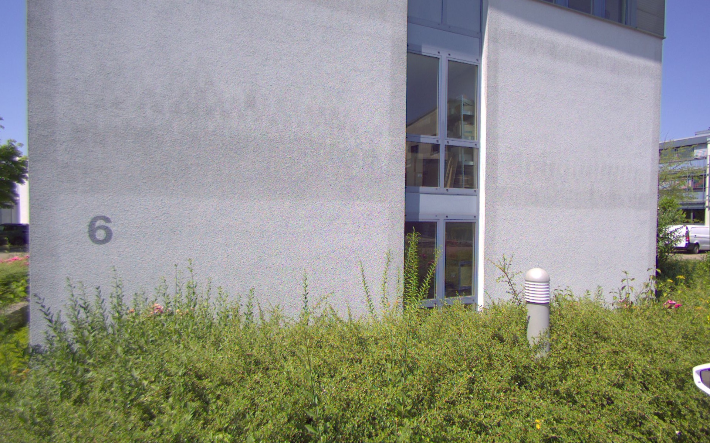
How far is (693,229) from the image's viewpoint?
971 inches

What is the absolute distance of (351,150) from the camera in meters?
6.58

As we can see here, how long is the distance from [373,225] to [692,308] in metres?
4.58

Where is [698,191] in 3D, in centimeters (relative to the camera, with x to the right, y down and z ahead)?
(3453, -315, 3692)

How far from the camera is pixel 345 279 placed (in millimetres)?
6622

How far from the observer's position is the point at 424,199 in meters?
7.33

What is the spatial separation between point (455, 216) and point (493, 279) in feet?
5.26

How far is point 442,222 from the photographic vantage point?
7.49m

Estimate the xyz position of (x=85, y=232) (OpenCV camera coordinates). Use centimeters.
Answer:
(-384, 12, 514)

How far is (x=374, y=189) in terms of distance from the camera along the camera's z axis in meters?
6.75

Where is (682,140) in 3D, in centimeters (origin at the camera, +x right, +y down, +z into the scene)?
(3396, -840, 3801)

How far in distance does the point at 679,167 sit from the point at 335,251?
137 feet

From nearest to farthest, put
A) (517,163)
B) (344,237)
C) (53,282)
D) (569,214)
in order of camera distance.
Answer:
(53,282)
(344,237)
(517,163)
(569,214)

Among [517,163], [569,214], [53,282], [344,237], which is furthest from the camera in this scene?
[569,214]

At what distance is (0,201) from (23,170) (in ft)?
81.6

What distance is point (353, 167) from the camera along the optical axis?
6582 millimetres

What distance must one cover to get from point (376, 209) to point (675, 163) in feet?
153

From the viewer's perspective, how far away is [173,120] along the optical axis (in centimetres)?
547

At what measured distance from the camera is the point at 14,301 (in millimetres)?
7738

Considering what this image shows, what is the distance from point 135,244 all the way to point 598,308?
10.2m

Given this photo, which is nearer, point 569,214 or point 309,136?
point 309,136

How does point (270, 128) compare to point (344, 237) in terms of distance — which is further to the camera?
point (344, 237)

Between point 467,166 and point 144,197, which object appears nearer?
point 144,197
